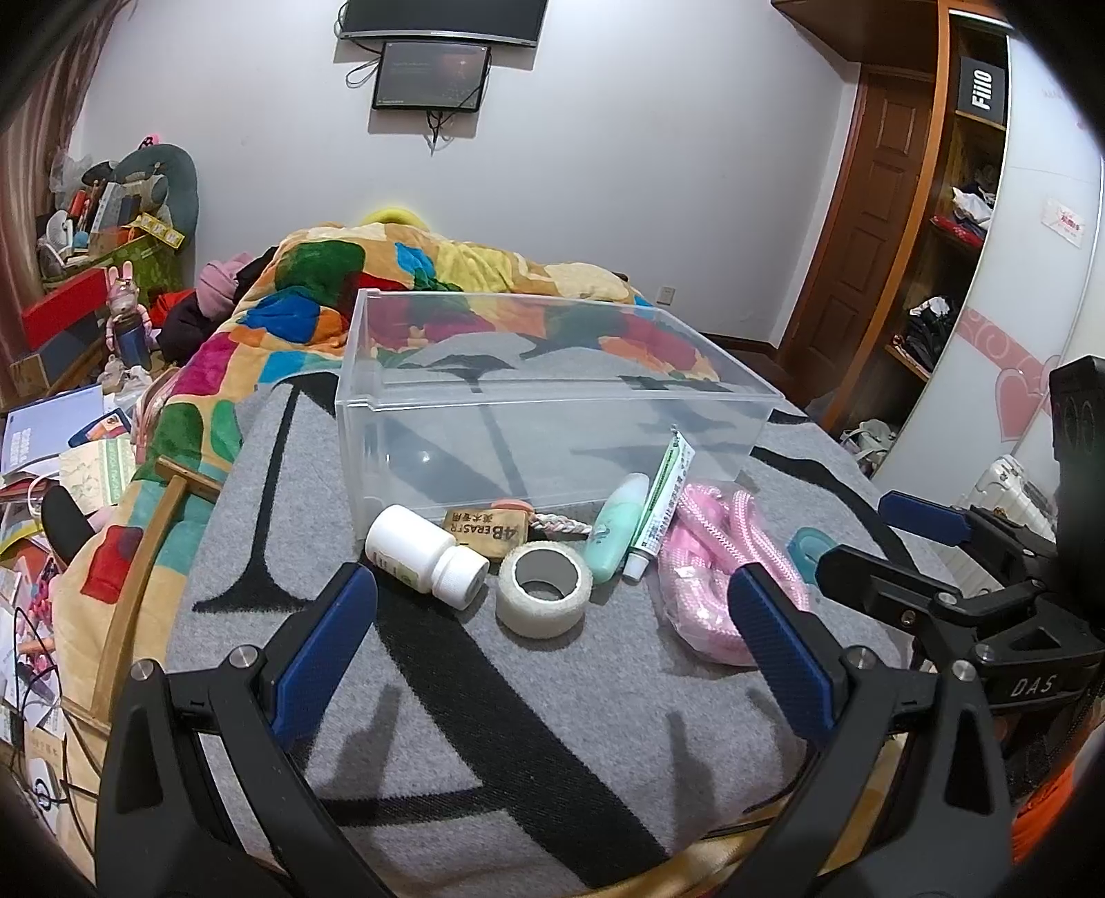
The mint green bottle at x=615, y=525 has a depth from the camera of 19.6 cm.
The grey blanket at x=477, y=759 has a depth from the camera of 11.7 cm.
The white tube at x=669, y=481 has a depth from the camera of 21.1 cm.
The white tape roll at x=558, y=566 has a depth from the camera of 17.9 cm.
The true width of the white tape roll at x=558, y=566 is 3.7 cm.
